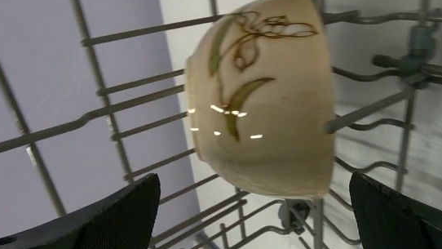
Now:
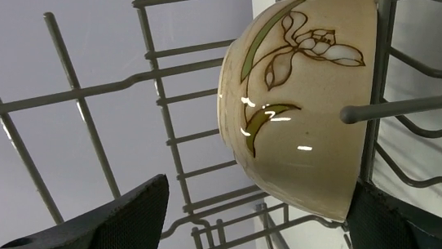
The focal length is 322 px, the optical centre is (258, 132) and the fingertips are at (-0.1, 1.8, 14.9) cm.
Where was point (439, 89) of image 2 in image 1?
[363, 93]
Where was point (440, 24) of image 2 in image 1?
[358, 41]
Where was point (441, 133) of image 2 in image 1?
[372, 125]
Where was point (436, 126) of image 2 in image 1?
[368, 120]
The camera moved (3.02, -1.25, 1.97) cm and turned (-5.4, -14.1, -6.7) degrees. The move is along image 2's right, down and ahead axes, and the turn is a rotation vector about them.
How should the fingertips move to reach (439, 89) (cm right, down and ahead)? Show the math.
In image 1: (363, 93)
Lens distortion: small
Corrected for the turn = (363, 93) rotated by (5.4, 14.1, 6.7) degrees = (469, 74)
Disparity in x = 469 - 439 = 30 px
Pixels from centre = 469 - 258 = 211 px
Depth = (focal length * move right - pixels from centre * move ahead) / disparity = (322 * 3.02 - 211 * 1.97) / 30 = (972.44 - 415.67) / 30 = 556.77 / 30 = 18.6 cm
Right of the camera ≈ 10.7 cm
Down from the camera ≈ -2.5 cm
From the fingertips = (right, down, depth) - fingertips = (10.7, -2.5, 18.6) - (-0.1, 1.8, 14.9) = (10.8, -4.3, 3.7) cm
If I closed now, would that point be between the fingertips? no
